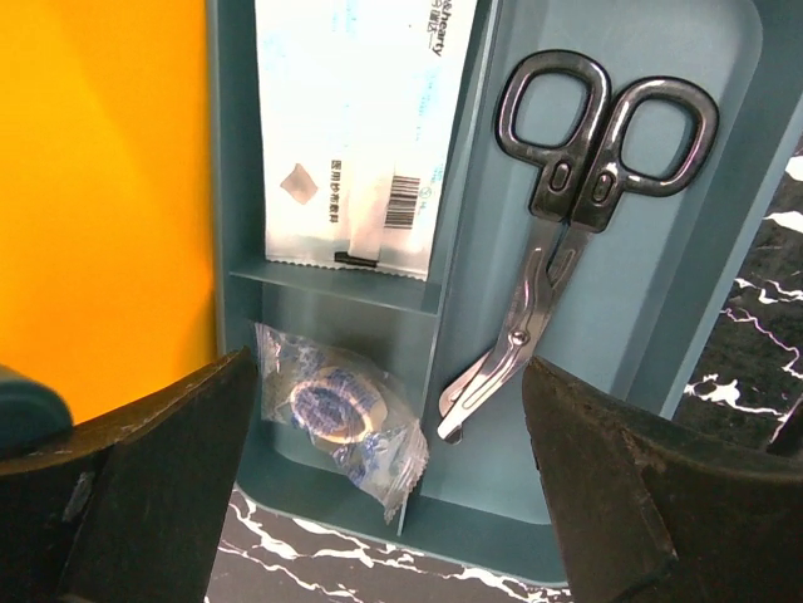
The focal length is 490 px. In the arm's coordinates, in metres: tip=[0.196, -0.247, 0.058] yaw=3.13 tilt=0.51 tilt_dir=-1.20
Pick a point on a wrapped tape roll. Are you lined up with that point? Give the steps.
Wrapped tape roll: pixel (329, 408)
Where the gripper would land: (411, 311)
Offset right in the picture ≈ -0.029 m
Offset up in the picture ≈ -0.037 m
Picture right, in the arm's axes = (cos(yaw), sin(yaw)) = (cos(3.13), sin(3.13)) = (-1.000, 0.012)
Picture up, in the arm's axes = (-sin(yaw), cos(yaw)) = (-0.012, -1.000)
Move = offset right * picture right + offset up * picture up = -0.029 * (-1.000, 0.012) + (-0.037) * (-0.012, -1.000) = (0.029, 0.037) m
New position = tip + move = (0.196, -0.247) + (0.029, 0.037) = (0.225, -0.210) m
Length of the move = sqrt(0.029^2 + 0.037^2) = 0.047 m
Lined up (within 0.02 m)? 0.047 >= 0.02, so no
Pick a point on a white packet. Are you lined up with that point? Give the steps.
White packet: pixel (358, 138)
Where the gripper would land: (411, 311)
Offset right in the picture ≈ -0.015 m
Offset up in the picture ≈ 0.063 m
Picture right, in the arm's axes = (cos(yaw), sin(yaw)) = (cos(3.13), sin(3.13)) = (-1.000, 0.012)
Picture up, in the arm's axes = (-sin(yaw), cos(yaw)) = (-0.012, -1.000)
Move = offset right * picture right + offset up * picture up = -0.015 * (-1.000, 0.012) + 0.063 * (-0.012, -1.000) = (0.014, -0.063) m
New position = tip + move = (0.196, -0.247) + (0.014, -0.063) = (0.210, -0.310) m
Length of the move = sqrt(0.014^2 + (-0.063)^2) = 0.065 m
Lined up (within 0.02 m)? 0.065 >= 0.02, so no
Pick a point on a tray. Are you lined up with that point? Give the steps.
Tray: pixel (678, 327)
Where the gripper would land: (411, 311)
Offset right in the picture ≈ 0.088 m
Offset up in the picture ≈ 0.010 m (measured in the arm's xy plane; from this camera angle, the point appears below the landing spot)
Picture right, in the arm's axes = (cos(yaw), sin(yaw)) = (cos(3.13), sin(3.13)) = (-1.000, 0.012)
Picture up, in the arm's axes = (-sin(yaw), cos(yaw)) = (-0.012, -1.000)
Move = offset right * picture right + offset up * picture up = 0.088 * (-1.000, 0.012) + 0.010 * (-0.012, -1.000) = (-0.088, -0.009) m
New position = tip + move = (0.196, -0.247) + (-0.088, -0.009) = (0.108, -0.256) m
Length of the move = sqrt((-0.088)^2 + (-0.009)^2) = 0.088 m
Lined up (within 0.02 m)? 0.088 >= 0.02, so no
